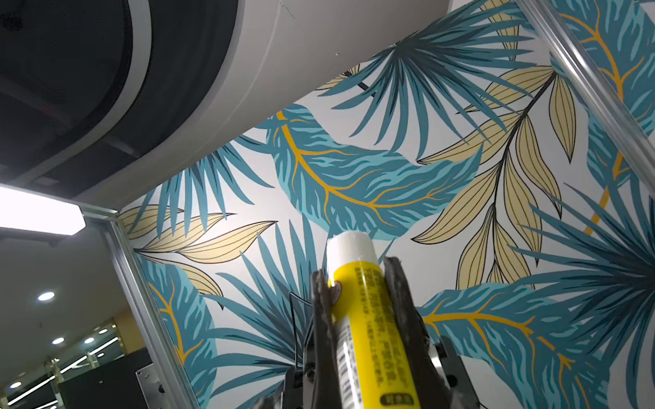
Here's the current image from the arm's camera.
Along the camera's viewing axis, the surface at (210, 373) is 25.2 inches out.
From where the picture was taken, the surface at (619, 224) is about 22.6 inches away.
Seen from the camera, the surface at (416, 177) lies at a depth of 25.3 inches.
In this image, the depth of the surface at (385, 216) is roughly 25.1 inches.
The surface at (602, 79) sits 23.7 inches from the camera.
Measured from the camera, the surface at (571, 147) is 24.2 inches away.
